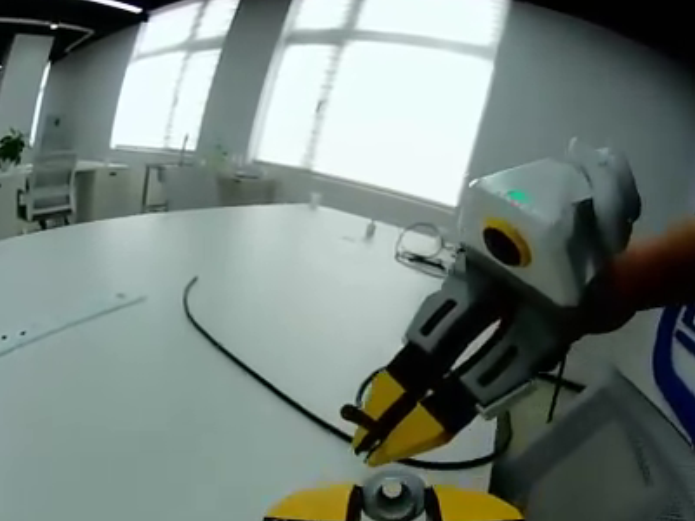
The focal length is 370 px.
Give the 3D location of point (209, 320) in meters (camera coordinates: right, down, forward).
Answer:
(-0.218, 0.087, 0.543)

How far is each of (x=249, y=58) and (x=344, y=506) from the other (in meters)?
3.612

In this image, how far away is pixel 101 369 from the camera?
0.358 metres

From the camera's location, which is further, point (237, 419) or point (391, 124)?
point (391, 124)

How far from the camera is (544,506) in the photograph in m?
0.244

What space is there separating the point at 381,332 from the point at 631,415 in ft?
1.474

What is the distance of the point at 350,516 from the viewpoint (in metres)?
0.082

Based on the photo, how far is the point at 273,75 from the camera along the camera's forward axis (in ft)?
9.542

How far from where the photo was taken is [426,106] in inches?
94.50

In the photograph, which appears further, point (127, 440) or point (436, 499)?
point (127, 440)

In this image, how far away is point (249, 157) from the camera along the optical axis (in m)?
3.058

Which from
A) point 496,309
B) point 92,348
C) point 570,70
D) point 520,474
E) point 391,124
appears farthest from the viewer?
point 391,124

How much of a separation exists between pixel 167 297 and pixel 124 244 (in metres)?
0.372

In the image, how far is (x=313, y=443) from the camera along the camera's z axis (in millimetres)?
332

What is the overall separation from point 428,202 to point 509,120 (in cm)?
79.5

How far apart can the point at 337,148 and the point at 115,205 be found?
2.402m

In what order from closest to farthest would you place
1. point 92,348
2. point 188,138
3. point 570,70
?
1. point 92,348
2. point 570,70
3. point 188,138

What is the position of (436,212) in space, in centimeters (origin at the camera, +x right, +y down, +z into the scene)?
(59.0, -33.1, 241.0)

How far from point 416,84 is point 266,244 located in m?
1.940

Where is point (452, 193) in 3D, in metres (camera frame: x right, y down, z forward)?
(0.697, -0.468, 2.401)

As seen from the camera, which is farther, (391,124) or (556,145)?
(391,124)

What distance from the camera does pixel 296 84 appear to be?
2.843 m

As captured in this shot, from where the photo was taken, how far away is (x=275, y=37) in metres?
2.821
